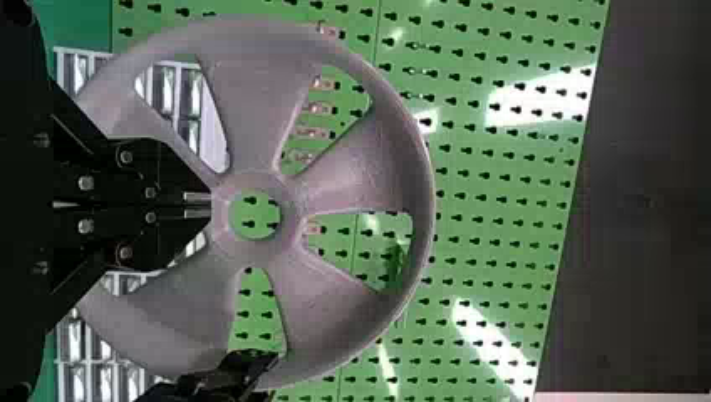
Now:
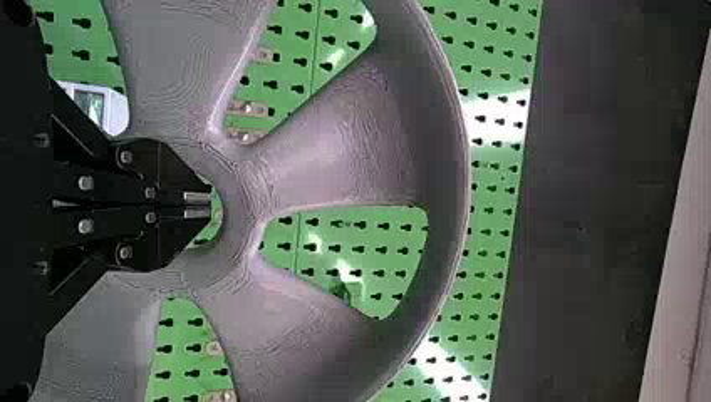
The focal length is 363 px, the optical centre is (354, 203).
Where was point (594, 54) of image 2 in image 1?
[678, 15]
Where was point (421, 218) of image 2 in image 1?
[476, 187]
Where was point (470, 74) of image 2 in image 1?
[531, 45]
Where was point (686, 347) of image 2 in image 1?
out of view
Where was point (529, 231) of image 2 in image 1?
[589, 204]
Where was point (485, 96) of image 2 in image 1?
[547, 66]
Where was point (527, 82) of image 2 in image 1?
[594, 50]
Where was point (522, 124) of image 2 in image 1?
[586, 94]
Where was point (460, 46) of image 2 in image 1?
[521, 16]
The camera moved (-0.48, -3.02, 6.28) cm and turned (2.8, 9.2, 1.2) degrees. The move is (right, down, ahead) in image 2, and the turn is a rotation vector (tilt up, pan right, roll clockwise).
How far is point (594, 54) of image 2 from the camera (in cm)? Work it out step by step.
In image 1: (678, 15)
Lens distortion: small
Corrected for the turn = (678, 15) rotated by (-2.8, -9.2, -1.2) degrees = (577, 51)
Parallax in x = 577 − 594 = -17 px
Pixels from centre = 577 − 354 = 223 px
Depth = (focal length × move right − pixels from centre × move ahead) ÷ parallax = (363 × (-0.48) − 223 × 6.28) ÷ (-17) = (-174.24 − 1400.44) ÷ (-17) = -1574.68 ÷ (-17) = 92.6 cm
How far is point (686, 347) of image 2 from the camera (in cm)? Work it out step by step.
In image 1: out of view, so can't triangulate
Depth ≈ 118.9 cm
